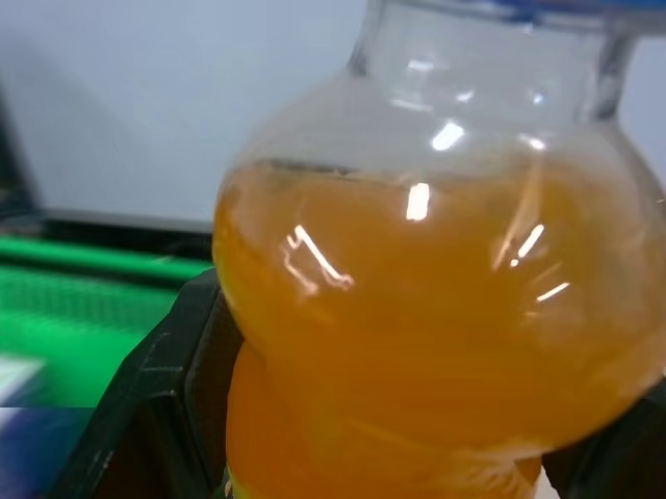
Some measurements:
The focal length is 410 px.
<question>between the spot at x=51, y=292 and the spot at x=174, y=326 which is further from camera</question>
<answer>It's the spot at x=51, y=292.</answer>
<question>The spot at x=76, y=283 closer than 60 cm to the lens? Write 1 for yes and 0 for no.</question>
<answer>1</answer>
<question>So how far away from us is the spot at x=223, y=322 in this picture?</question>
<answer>Looks like 6.8 cm.</answer>
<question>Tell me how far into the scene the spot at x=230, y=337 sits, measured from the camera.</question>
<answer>Its depth is about 6.8 cm.</answer>
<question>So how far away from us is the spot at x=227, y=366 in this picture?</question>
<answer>Depth: 6.7 cm.</answer>
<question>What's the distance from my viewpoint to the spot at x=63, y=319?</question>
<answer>Estimated at 36.9 cm.</answer>
